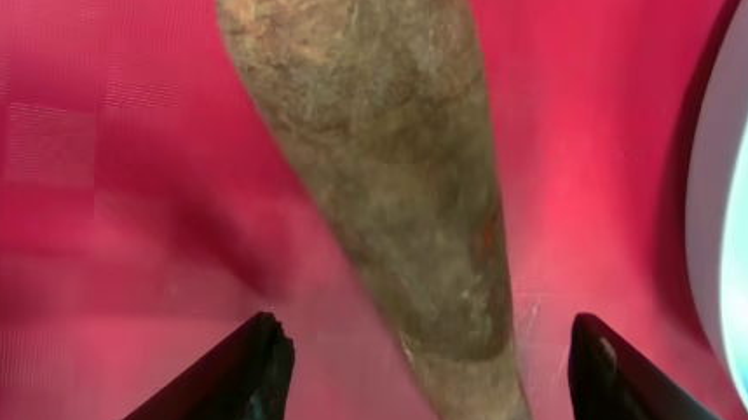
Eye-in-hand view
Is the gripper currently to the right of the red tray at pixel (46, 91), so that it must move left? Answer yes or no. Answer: yes
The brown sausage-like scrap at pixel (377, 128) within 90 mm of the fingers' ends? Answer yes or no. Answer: yes
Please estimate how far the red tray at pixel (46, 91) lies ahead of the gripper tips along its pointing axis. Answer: Approximately 1.0 cm.
